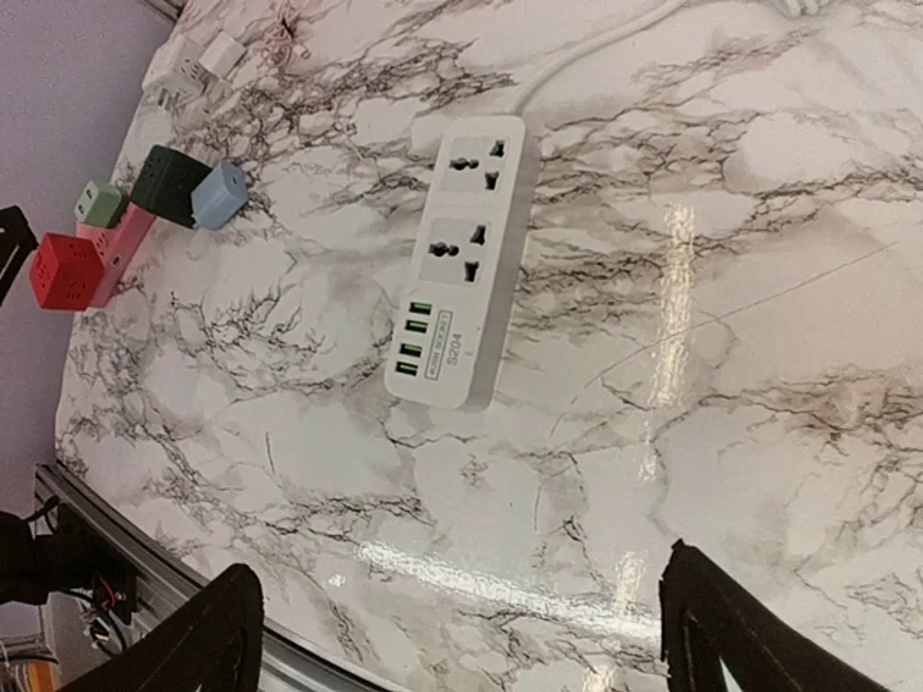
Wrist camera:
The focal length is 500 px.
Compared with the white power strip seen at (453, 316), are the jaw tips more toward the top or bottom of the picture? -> bottom
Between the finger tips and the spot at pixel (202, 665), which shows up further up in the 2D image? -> the finger tips
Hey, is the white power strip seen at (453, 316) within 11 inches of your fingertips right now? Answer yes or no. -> yes
